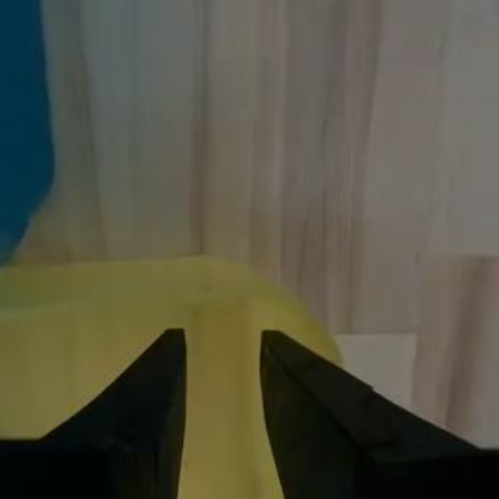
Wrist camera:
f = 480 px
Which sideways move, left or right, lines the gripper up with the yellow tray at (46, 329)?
Left.

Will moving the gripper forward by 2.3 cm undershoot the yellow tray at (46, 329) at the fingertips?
Yep.

